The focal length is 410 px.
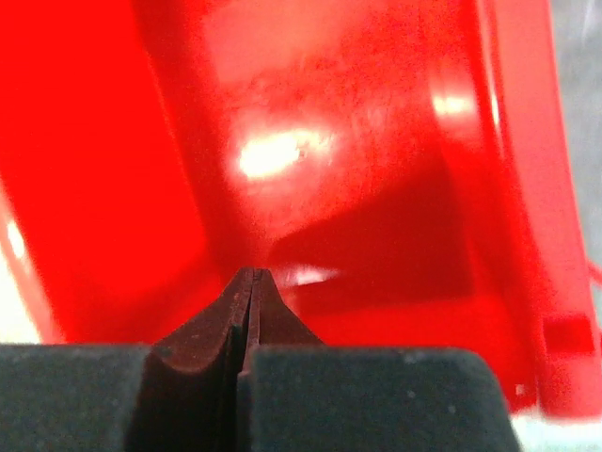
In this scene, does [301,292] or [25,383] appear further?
[301,292]

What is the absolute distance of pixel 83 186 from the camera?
122mm

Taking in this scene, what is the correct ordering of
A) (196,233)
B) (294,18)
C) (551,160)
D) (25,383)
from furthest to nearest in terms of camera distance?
(196,233) → (294,18) → (551,160) → (25,383)

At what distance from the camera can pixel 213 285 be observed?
0.167 meters

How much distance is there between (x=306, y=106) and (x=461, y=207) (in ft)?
0.208

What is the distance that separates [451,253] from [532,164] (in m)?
0.055

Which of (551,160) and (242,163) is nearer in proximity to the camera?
(551,160)

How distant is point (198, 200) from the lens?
0.535ft

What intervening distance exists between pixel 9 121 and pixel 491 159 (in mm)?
141

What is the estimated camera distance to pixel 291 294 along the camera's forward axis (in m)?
0.165

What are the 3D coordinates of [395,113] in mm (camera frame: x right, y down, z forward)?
(31, -38, 139)

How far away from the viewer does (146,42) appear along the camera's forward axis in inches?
5.87

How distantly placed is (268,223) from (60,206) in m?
0.074

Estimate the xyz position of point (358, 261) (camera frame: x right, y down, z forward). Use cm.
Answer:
(2.1, 1.3, 15.6)

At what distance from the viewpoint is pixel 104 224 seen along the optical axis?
0.417ft

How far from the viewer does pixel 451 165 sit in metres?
0.139

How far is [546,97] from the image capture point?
0.313ft

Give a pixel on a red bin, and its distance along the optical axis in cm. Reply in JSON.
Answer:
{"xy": [353, 141], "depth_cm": 14.5}
